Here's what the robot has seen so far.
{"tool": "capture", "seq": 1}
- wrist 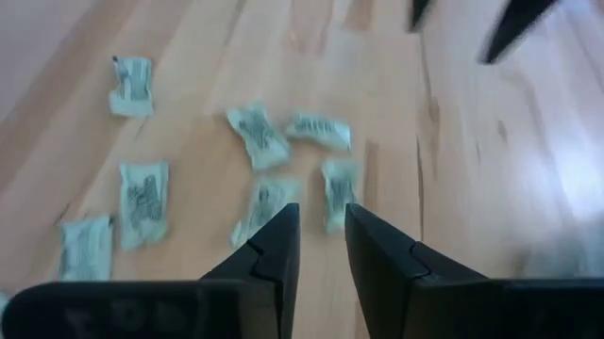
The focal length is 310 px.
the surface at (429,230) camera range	217 mm
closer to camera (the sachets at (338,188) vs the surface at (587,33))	the sachets at (338,188)
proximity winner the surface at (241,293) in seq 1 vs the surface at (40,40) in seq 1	the surface at (241,293) in seq 1
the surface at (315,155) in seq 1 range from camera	232 mm
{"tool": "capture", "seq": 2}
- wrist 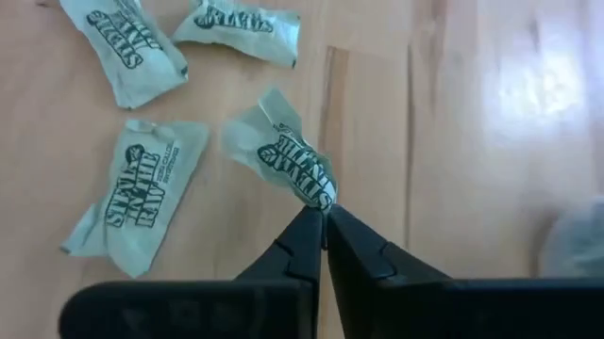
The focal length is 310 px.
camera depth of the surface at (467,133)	156 mm
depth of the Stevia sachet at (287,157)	108 mm
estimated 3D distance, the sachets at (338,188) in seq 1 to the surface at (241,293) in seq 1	184 mm
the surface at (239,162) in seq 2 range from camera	126 mm
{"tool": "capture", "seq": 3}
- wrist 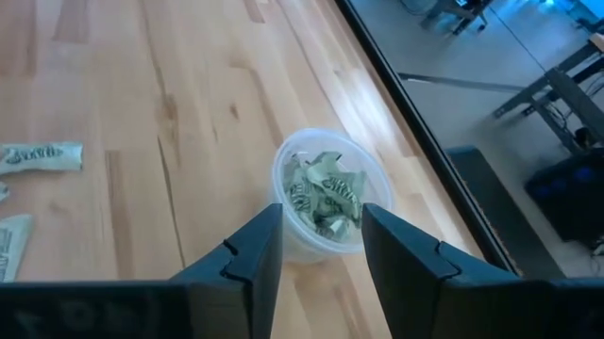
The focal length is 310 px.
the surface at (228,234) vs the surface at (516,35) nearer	the surface at (228,234)
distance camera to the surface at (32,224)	211 mm
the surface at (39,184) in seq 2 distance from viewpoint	107 mm
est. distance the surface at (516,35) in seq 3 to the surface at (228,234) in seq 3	4909 mm
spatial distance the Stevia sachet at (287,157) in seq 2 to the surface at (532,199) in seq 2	135 mm
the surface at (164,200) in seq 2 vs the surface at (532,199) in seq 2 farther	the surface at (532,199) in seq 2
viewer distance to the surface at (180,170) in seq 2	116 mm
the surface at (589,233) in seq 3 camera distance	2026 mm
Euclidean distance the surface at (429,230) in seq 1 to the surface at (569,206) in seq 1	134 mm
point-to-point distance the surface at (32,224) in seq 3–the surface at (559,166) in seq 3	2850 mm
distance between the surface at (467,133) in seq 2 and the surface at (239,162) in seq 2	115 mm
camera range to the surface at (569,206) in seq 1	249 mm
